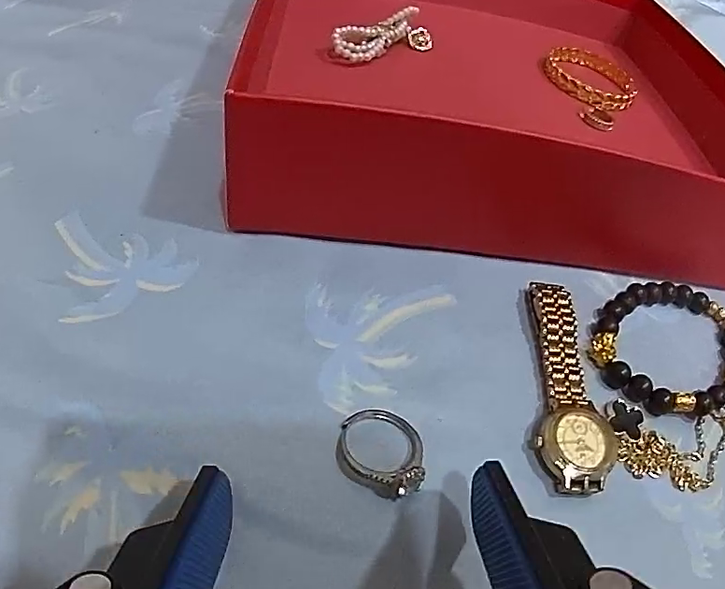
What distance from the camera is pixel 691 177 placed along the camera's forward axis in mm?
159

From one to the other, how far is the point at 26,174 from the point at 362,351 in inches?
5.57

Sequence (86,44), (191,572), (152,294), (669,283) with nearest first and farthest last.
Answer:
(191,572)
(152,294)
(669,283)
(86,44)

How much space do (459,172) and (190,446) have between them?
4.11 inches

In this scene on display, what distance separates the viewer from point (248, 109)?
0.15 meters

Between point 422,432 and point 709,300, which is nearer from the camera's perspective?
point 422,432

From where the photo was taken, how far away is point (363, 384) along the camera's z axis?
0.15 m

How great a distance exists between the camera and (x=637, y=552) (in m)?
0.13

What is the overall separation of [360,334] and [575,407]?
0.208 ft

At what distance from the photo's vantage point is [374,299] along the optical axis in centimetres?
17.0

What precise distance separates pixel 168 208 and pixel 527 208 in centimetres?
11.6

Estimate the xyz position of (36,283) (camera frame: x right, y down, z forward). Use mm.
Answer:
(-98, -4, 154)

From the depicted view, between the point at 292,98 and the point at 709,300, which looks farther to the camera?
the point at 709,300

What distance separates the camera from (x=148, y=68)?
243 mm

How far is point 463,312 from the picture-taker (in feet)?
0.56

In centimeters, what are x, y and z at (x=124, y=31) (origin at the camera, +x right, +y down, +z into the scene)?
(-12.6, -14.3, 26.8)

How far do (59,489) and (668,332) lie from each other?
19.3 centimetres

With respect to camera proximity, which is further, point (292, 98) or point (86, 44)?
point (86, 44)

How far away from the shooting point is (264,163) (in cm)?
15.9

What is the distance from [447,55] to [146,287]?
0.693ft

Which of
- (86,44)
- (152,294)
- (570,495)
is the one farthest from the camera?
(86,44)

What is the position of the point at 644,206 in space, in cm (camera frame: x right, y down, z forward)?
(9.1, -2.9, 16.9)

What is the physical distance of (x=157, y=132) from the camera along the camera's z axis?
0.21m
